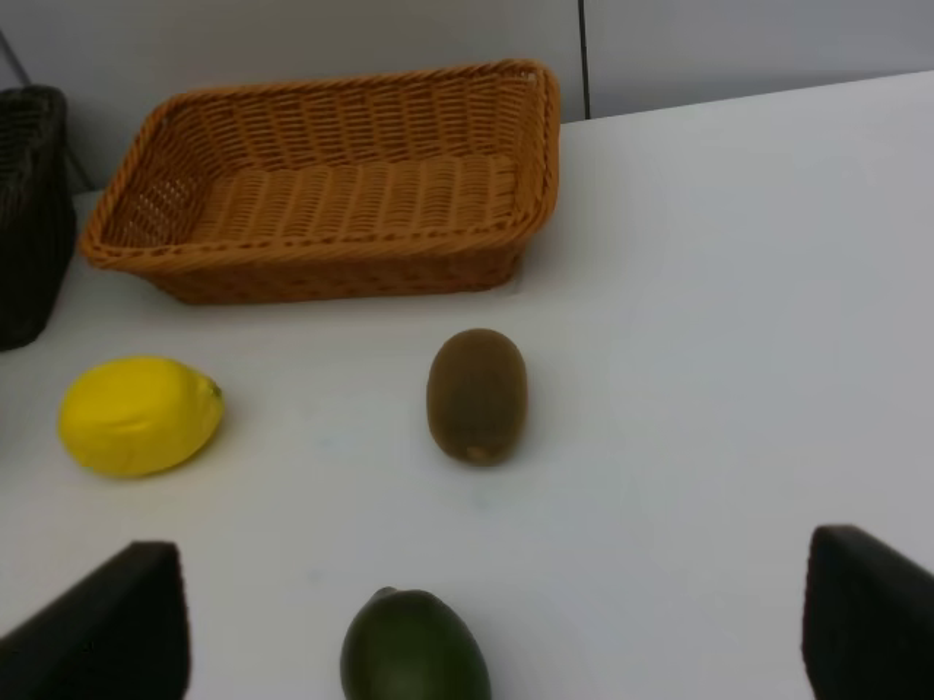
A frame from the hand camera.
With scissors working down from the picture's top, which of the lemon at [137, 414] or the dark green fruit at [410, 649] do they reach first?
The lemon.

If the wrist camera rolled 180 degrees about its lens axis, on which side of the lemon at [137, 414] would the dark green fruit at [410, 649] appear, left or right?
Left.

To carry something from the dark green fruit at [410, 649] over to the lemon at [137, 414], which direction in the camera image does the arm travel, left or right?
Left.

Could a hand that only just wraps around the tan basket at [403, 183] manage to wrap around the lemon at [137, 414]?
Yes.

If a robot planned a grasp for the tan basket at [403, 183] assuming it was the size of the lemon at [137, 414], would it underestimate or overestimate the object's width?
Underestimate.

